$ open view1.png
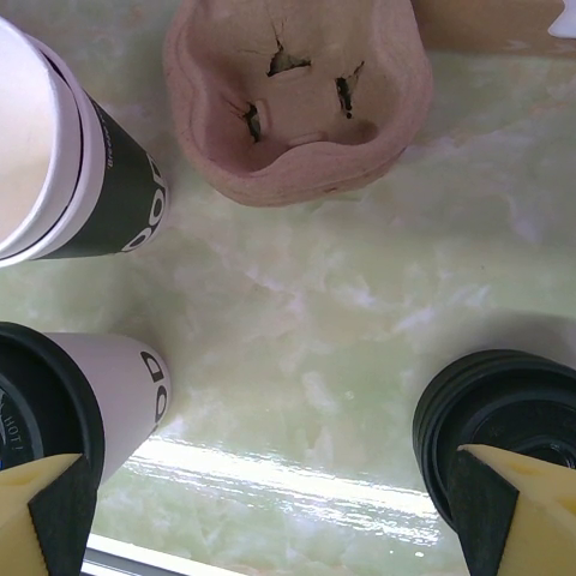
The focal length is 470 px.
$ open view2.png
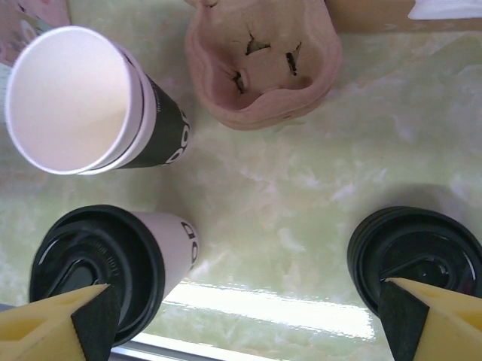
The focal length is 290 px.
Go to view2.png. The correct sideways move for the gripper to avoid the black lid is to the right.
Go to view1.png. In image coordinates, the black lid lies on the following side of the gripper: right.
